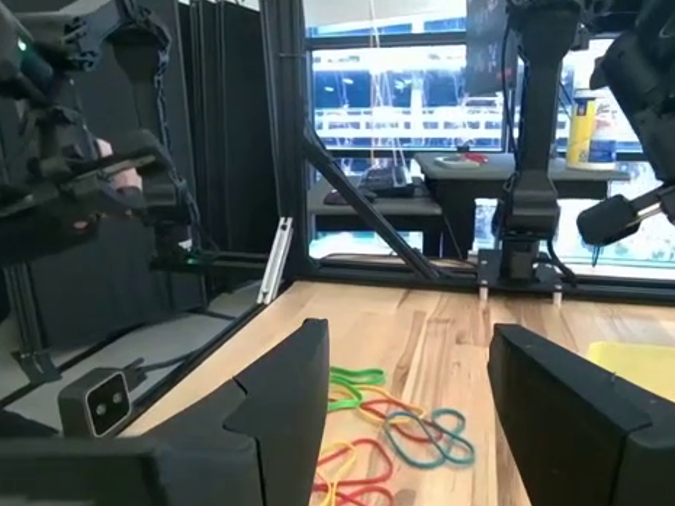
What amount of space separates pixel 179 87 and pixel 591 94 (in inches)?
74.21

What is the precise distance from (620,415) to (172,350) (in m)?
2.49

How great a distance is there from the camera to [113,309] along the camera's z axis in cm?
233.9

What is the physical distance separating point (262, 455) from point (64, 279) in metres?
2.38

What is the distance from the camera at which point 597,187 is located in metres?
1.01

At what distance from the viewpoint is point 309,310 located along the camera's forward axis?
669mm

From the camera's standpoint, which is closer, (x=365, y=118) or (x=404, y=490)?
(x=404, y=490)

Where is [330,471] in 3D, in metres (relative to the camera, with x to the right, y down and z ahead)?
(-0.005, 0.166, 0.356)

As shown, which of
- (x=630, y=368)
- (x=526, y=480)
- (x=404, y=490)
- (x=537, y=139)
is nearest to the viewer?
(x=526, y=480)

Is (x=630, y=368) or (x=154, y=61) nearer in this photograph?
(x=630, y=368)

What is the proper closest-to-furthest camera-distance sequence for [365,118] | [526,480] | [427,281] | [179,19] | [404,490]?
[526,480] → [404,490] → [427,281] → [179,19] → [365,118]

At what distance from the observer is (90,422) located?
38.6 cm

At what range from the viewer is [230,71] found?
247.7 cm

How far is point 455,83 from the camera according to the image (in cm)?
314.8

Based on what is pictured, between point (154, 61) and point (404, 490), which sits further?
point (154, 61)

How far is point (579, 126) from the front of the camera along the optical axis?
1.03 metres

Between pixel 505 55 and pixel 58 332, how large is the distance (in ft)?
7.18

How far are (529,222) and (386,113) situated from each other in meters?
2.85

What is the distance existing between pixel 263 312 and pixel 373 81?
297.3 cm

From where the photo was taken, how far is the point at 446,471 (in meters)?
0.35

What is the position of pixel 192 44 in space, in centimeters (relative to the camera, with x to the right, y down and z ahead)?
(-69.6, -100.9, 231.1)

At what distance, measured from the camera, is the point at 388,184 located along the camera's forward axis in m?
1.22

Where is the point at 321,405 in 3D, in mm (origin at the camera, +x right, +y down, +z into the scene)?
(-3, 30, 94)
